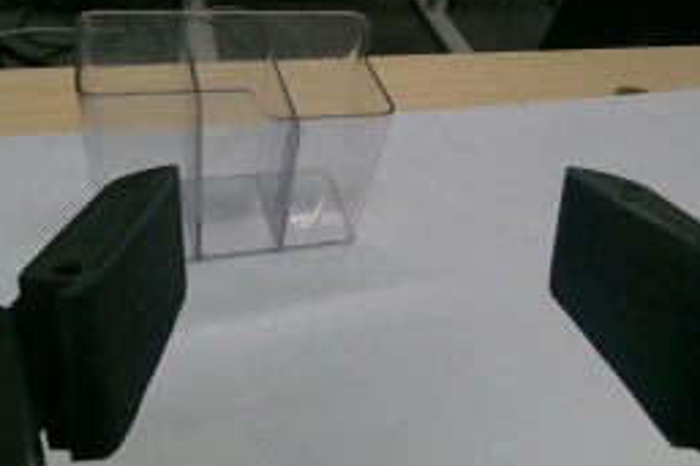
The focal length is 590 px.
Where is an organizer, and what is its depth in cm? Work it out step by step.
Pixel: (230, 94)
Edges: (85, 134), (385, 134)
Apparent size = 385 - 85 = 300 px
Physical size: about 12.4 cm
Distance from the camera = focal length * physical size / apparent size = 590 * 12.4 / 300 = 24.4 cm
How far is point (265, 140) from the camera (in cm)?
25.2
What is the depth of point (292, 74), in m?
0.297
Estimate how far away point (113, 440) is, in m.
0.075
